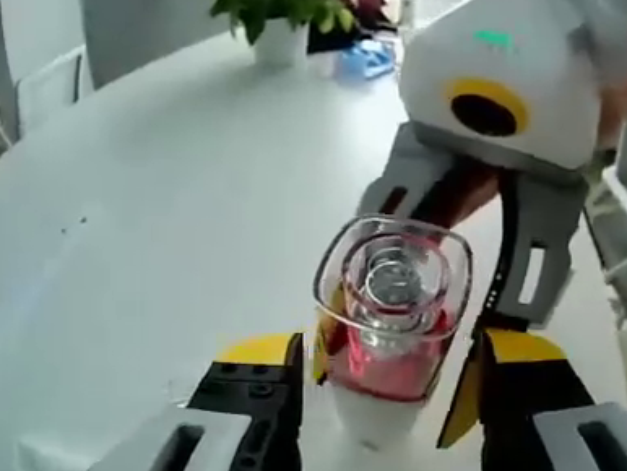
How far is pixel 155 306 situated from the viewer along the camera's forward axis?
0.936 feet

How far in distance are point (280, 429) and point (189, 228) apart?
0.32m

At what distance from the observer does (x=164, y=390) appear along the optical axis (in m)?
0.23

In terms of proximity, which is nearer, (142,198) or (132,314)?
(132,314)

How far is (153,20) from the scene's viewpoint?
2077 mm

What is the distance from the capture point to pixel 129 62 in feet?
7.78

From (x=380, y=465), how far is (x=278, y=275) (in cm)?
18.0

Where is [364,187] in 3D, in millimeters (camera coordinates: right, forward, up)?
(58, 388, 55)

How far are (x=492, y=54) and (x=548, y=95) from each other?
2.0cm

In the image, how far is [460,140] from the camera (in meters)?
0.12

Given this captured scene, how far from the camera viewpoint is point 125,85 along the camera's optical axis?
822 mm

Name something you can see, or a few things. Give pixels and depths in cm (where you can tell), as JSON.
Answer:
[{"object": "white tube", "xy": [46, 470]}, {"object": "white table", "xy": [151, 210], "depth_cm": 38.5}, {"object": "bottle", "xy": [387, 283]}]

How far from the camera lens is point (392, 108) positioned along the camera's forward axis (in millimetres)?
551

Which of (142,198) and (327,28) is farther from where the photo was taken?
(327,28)

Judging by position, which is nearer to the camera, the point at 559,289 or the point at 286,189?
the point at 559,289

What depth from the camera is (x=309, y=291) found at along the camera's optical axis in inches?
11.34

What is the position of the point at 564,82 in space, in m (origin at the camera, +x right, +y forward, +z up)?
(0.068, 0.069, 0.041)

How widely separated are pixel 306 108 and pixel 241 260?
0.35 metres
